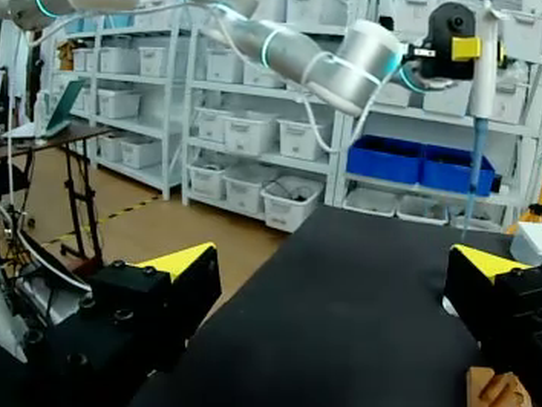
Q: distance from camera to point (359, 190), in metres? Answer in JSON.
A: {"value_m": 2.17}
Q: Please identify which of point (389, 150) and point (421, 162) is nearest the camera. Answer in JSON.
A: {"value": "point (421, 162)"}
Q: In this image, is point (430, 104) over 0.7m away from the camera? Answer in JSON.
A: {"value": true}
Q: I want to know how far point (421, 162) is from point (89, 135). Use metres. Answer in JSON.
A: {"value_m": 1.68}
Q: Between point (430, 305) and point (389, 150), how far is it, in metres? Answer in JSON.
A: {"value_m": 1.86}
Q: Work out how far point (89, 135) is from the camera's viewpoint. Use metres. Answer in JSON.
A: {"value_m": 1.28}
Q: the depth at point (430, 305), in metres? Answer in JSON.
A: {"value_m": 0.40}
